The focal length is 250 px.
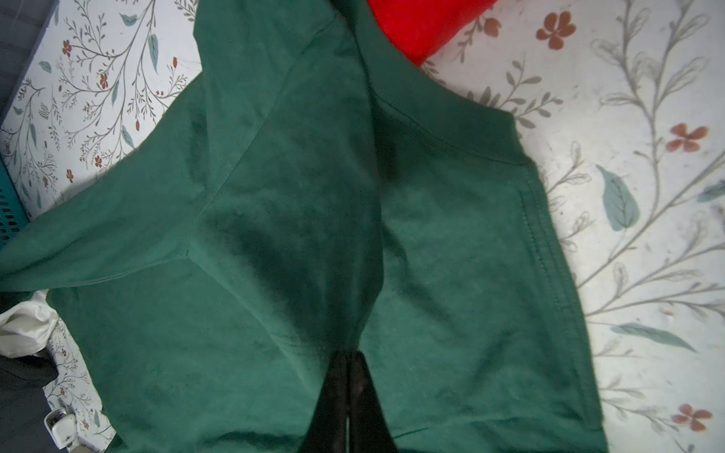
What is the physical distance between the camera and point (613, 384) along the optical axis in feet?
0.492

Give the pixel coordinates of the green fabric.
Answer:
(275,196)

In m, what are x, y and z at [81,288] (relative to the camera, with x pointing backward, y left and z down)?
(-0.361, 0.381, 0.090)

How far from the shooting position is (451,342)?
0.178 m

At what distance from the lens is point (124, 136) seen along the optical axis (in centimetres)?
28.4

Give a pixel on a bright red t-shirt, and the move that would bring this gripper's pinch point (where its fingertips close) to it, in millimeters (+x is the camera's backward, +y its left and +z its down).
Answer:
(424,23), offset (-38, -40, -146)

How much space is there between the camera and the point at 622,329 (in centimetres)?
14.4

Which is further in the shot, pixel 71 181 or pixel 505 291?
pixel 71 181

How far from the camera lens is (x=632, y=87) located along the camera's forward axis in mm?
128

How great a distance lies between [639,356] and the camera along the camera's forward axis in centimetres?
14.3

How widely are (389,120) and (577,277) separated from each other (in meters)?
0.142

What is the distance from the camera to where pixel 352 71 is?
15.4cm

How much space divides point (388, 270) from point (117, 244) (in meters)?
0.307

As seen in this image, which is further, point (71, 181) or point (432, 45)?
point (71, 181)

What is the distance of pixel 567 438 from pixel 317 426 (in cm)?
19.3

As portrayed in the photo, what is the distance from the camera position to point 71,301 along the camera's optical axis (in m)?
0.368

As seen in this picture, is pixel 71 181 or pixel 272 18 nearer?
pixel 272 18

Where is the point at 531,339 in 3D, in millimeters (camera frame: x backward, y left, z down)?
(-159, -114, 69)

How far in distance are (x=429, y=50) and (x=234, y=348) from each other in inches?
11.56
